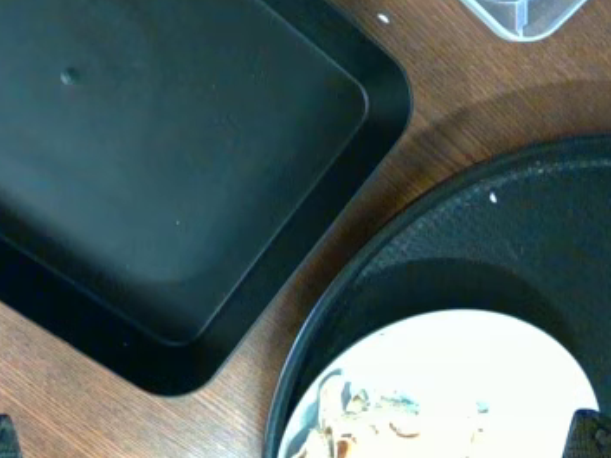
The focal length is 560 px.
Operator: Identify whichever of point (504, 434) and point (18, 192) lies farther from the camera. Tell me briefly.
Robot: Point (504, 434).
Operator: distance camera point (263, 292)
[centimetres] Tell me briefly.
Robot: It's about 28.3 centimeters away.
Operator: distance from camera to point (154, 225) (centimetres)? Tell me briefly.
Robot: Roughly 28.3 centimeters from the viewpoint.
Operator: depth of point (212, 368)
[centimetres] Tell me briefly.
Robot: The depth is 27.4 centimeters.
